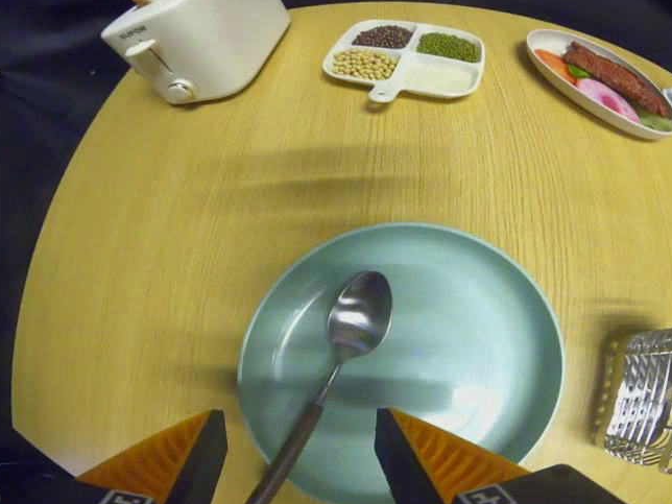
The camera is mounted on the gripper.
* **the point at 383,112 depth estimate:** 0.284 meters
* **depth reading for the point at 471,94:** 0.276 meters
* **farther from viewpoint the metal spoon near 360,313 vs the point at 458,50:** the point at 458,50
* **sensor-to-point at 169,449 distance:** 0.091 meters
* **depth to the pale green plate near 480,314:** 0.199 meters
